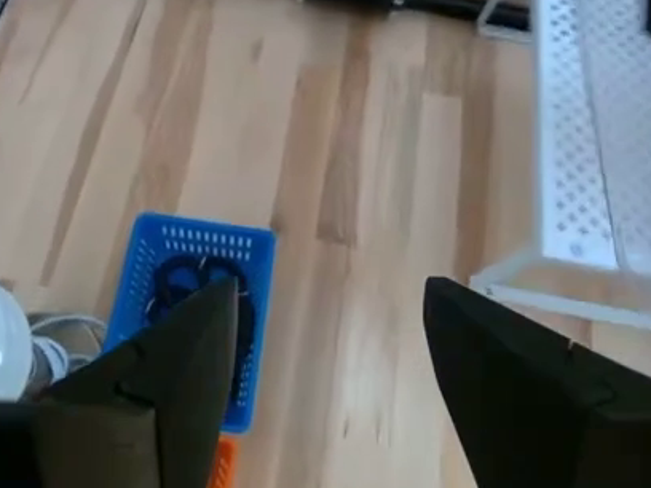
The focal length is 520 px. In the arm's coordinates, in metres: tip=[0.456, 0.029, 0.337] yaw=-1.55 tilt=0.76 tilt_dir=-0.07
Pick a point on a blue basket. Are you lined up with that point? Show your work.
Blue basket: pixel (166, 236)
Spot straight below the gripper: (261, 392)
Error right in the image ≈ -0.084 m
Error up in the image ≈ 0.123 m
Image right, in the arm's axes = (cos(yaw), sin(yaw)) = (cos(-1.55), sin(-1.55)) = (0.021, -1.000)
Image up, in the arm's axes = (-sin(yaw), cos(yaw)) = (1.000, 0.021)
Move = error right · image right + error up · image up = -0.084 · (0.021, -1.000) + 0.123 · (1.000, 0.021) = (0.121, 0.087) m
Target = tip + move = (0.456, 0.029) + (0.121, 0.087) = (0.577, 0.116) m
Distance to move = √(0.121² + 0.087²) = 0.149 m
Lined up (within 0.02 m)? 0.149 ≥ 0.02, so no
